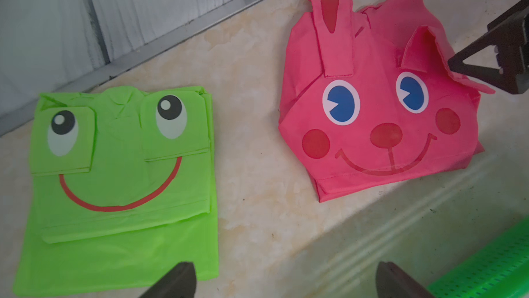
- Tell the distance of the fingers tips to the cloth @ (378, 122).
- 217 millimeters
